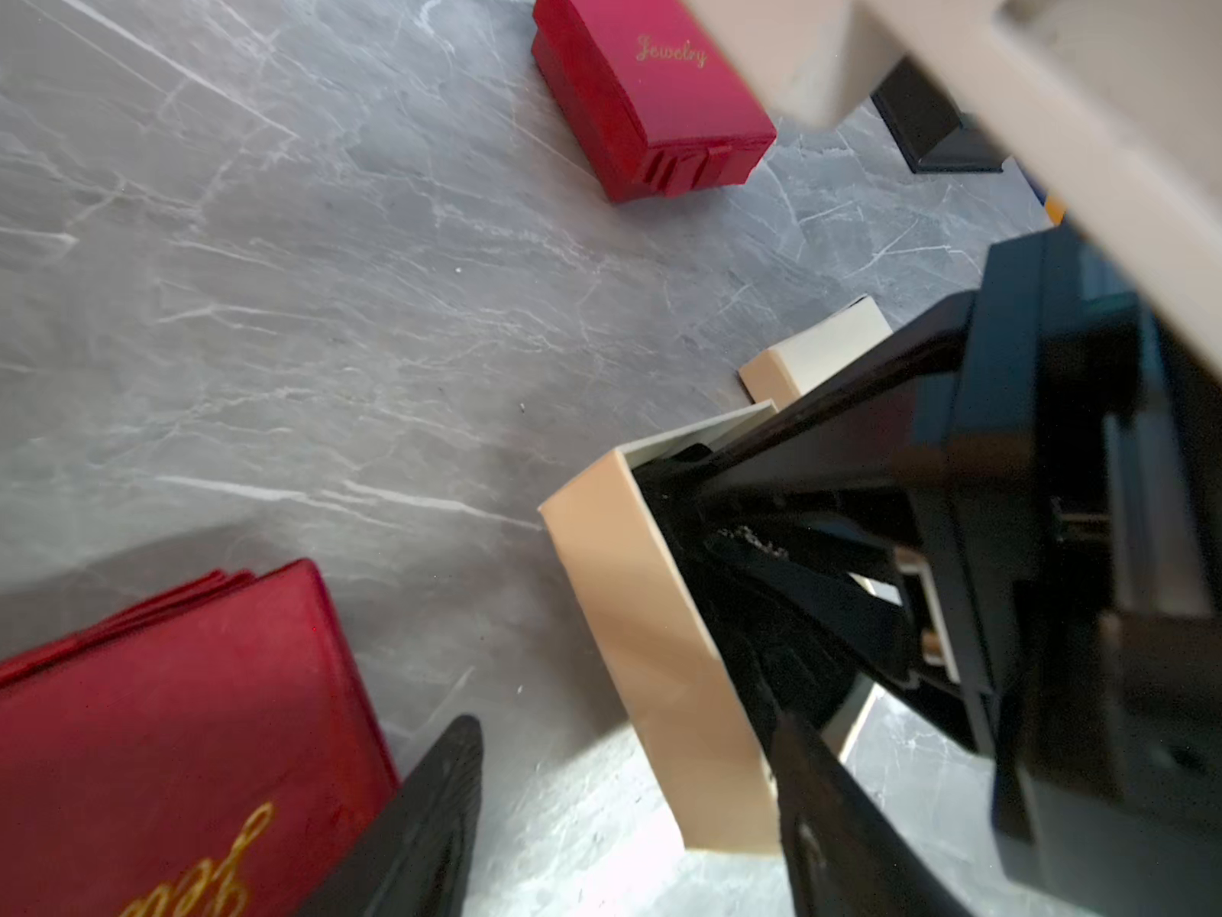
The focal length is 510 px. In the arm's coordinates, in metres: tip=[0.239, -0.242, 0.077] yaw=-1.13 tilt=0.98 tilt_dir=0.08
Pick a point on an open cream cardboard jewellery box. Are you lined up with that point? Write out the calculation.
Open cream cardboard jewellery box: pixel (645, 634)
Where the gripper would land if lowered vertically: (528, 724)
Gap right in the image ≈ 0.011 m
Gap up in the image ≈ 0.019 m
Image right, in the arm's axes = (cos(yaw), sin(yaw)) = (cos(-1.13), sin(-1.13)) = (0.427, -0.904)
Image up, in the arm's axes = (-sin(yaw), cos(yaw)) = (0.904, 0.427)
Move = gap right × image right + gap up × image up = 0.011 × (0.427, -0.904) + 0.019 × (0.904, 0.427) = (0.022, -0.002) m
Target = tip + move = (0.239, -0.242) + (0.022, -0.002) = (0.261, -0.244) m
Distance to move = √(0.022² + (-0.002)²) = 0.022 m
Lined up (within 0.02 m)? 0.022 ≥ 0.02, so no
